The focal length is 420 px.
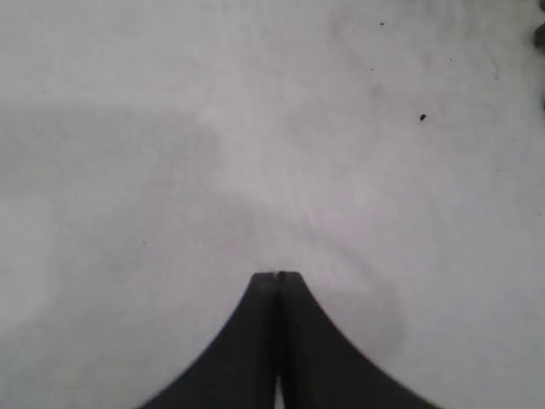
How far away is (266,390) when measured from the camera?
66 millimetres

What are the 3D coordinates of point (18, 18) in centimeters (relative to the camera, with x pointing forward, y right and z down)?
(14.2, -8.5, -5.6)

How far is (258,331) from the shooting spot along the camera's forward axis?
0.277 ft

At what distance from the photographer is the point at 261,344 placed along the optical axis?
0.263 feet

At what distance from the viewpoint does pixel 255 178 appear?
0.16 meters

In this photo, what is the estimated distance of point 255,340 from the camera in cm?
8.1

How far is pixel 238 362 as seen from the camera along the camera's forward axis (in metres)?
0.07

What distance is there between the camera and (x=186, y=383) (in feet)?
0.22

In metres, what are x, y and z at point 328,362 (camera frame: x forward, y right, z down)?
(0.073, 0.010, 0.031)

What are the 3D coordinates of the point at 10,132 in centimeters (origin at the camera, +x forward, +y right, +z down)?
(13.3, -8.2, -1.7)

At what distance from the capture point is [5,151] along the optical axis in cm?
13.1

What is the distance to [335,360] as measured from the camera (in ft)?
0.24
